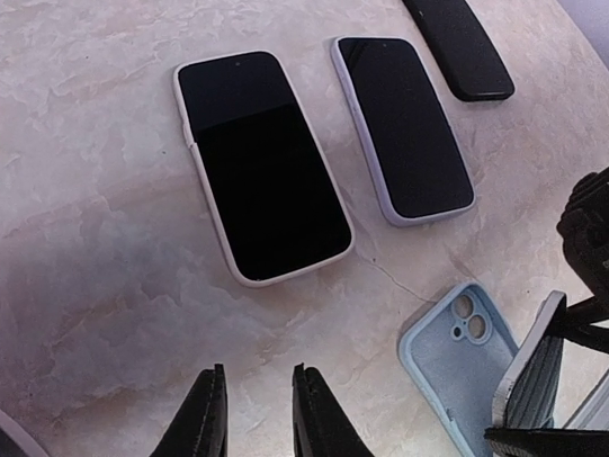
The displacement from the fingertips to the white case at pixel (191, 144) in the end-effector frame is 3.8 centimeters left, 0.7 centimeters up and 15.9 centimeters forward.
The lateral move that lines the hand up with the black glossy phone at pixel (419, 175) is 10.9 centimeters right.
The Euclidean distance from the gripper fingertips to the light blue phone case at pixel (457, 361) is 18.6 centimeters.
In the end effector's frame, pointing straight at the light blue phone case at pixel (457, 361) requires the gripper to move down.
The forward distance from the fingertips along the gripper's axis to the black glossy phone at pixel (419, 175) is 16.5 centimeters.
